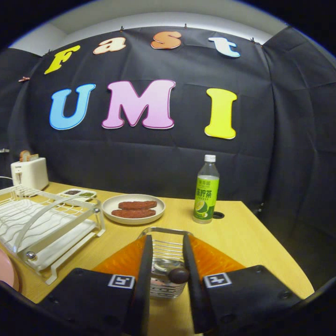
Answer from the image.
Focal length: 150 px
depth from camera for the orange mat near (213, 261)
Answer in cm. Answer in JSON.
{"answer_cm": 8.5}
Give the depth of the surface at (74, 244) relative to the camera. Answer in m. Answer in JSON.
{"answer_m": 0.242}
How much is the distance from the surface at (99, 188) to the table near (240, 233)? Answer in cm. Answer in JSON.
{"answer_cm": 68.8}
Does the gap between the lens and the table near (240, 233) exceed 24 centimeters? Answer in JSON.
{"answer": true}
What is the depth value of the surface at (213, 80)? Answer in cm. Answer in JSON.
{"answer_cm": 66.7}
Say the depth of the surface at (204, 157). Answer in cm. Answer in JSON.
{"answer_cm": 71.9}
